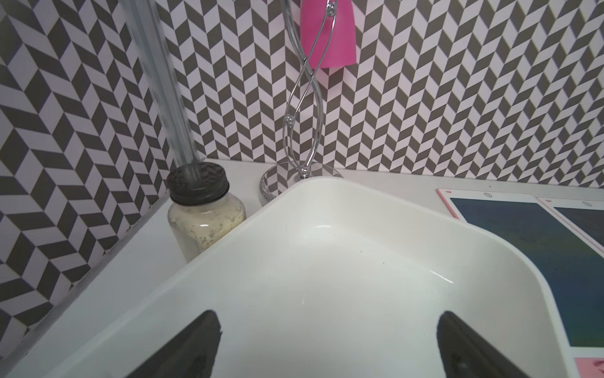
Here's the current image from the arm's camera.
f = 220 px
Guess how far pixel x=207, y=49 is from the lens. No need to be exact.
39 centimetres
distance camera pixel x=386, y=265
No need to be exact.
25 centimetres
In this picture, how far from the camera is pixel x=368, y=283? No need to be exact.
24 centimetres
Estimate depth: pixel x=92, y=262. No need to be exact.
30 centimetres
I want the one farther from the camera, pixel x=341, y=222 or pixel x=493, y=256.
Pixel x=341, y=222
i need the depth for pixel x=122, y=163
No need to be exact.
34 centimetres
